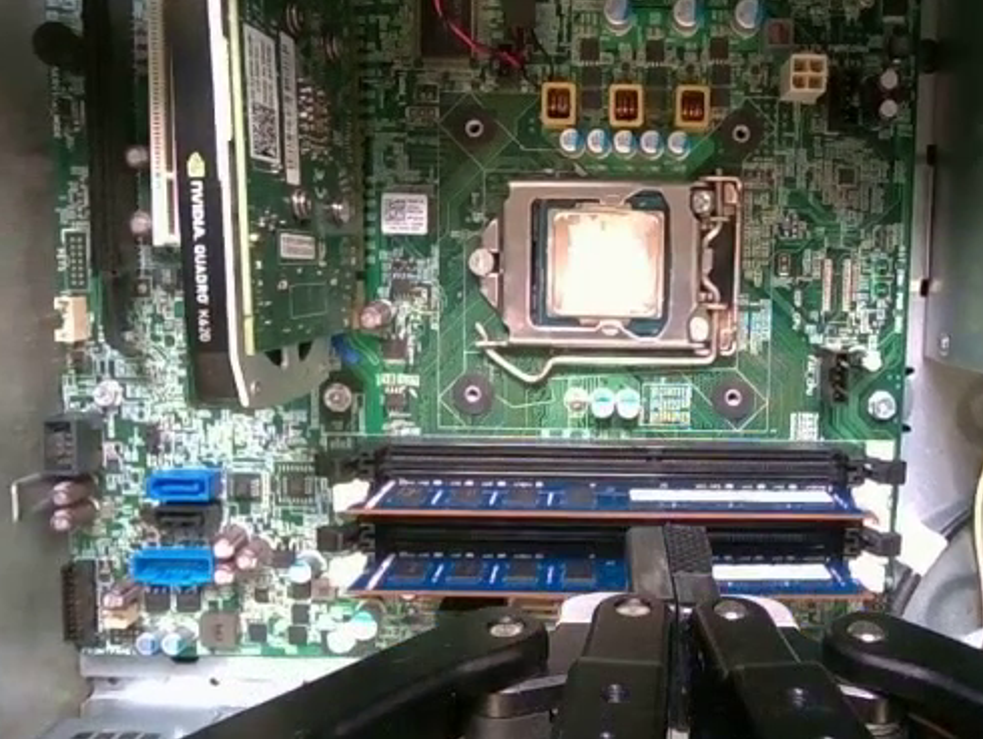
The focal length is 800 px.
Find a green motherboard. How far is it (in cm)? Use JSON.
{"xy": [570, 157], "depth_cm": 22.3}
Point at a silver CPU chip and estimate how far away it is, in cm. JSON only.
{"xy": [606, 254], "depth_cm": 22.2}
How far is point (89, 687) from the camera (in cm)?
24.8
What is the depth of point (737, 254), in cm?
22.3
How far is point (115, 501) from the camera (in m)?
0.231
